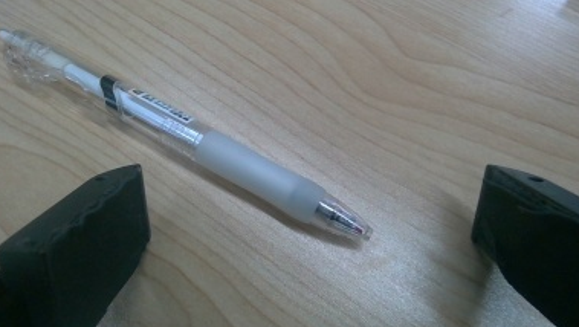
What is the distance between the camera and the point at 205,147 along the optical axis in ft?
0.320

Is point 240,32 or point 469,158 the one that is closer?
point 469,158

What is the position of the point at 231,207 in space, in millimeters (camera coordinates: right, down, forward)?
(-17, 13, 100)

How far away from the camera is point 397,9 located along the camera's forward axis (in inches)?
5.43

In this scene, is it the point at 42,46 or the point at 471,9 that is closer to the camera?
the point at 42,46

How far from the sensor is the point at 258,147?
4.28 inches

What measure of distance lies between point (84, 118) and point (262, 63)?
6.5cm

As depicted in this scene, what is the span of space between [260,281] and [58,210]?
0.171ft

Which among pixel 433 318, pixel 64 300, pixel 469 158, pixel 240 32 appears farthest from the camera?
pixel 240 32

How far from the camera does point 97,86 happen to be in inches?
4.22

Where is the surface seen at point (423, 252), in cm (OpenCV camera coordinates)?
(3.8, 2.5, 9.5)

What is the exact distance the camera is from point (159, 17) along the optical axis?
13.3cm

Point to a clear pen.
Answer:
(187, 130)

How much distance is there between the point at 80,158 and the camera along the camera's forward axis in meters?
0.105

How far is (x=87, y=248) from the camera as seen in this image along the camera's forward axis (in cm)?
6.1

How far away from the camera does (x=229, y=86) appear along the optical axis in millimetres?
119

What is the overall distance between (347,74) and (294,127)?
0.100ft

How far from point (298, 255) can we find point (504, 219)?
51 mm
